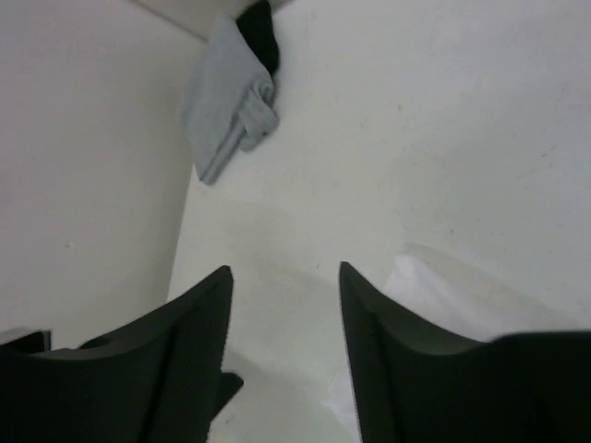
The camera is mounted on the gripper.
1. What distance is point <416, 77> from the camera at, in centimetres?
Roughly 31.8 cm
2. I want to know how far point <82, 176> is from the camera. Use centimetres.
Roughly 63.3 cm
3. What depth would a depth sensor at the camera report for point <535, 101>, in centimetres?
Roughly 24.0 cm
4. Point <463, 342> — depth, in centimetres?
Roughly 6.9 cm
5. For this image, is the camera closer to point <374, 261> or not, when compared with point <250, 292>?
Yes
6. How far from the camera would you say point <243, 32> is, in centimetres?
Roughly 53.7 cm
7. Between point <463, 342> and point <250, 292>, what's the distance, in centimetres?
Roughly 41.1 cm
8. Determine the distance from point <416, 77> to point <374, 261>. Use centimetres.
Roughly 16.6 cm
